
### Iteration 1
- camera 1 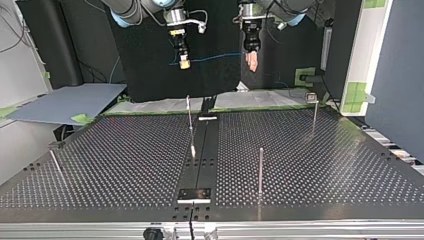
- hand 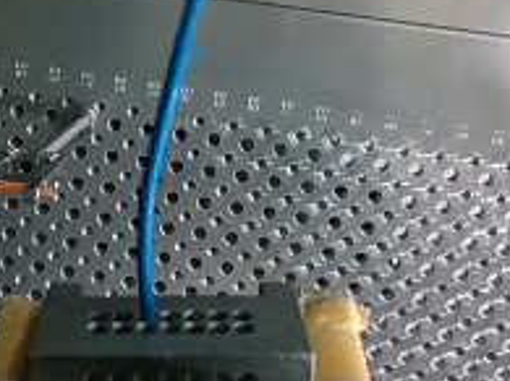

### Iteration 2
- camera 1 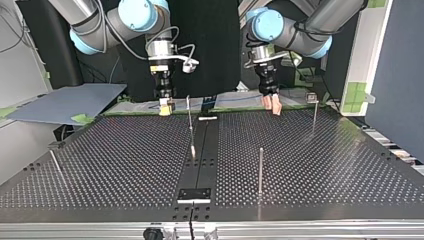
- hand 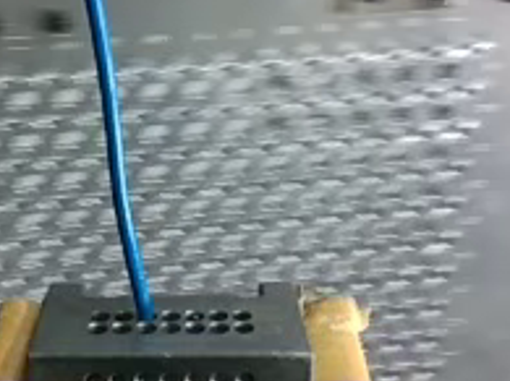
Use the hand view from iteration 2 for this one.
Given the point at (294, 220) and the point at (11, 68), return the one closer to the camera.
the point at (11, 68)

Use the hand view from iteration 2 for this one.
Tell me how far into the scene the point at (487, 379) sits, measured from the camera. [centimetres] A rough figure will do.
about 46 centimetres

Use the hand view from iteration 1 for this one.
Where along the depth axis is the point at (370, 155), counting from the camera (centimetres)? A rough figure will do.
about 47 centimetres

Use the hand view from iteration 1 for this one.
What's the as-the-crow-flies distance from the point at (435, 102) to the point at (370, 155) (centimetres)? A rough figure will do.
about 5 centimetres

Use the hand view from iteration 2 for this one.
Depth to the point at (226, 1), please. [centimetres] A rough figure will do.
about 36 centimetres

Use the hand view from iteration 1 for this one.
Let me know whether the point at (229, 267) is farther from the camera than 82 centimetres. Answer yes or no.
no

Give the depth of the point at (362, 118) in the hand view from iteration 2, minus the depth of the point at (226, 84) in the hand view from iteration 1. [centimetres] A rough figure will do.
-7 centimetres

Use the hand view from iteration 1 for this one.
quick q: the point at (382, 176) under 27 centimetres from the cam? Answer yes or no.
no

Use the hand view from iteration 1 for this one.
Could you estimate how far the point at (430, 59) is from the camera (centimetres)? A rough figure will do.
about 46 centimetres

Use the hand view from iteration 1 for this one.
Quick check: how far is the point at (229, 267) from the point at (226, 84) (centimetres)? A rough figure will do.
about 12 centimetres

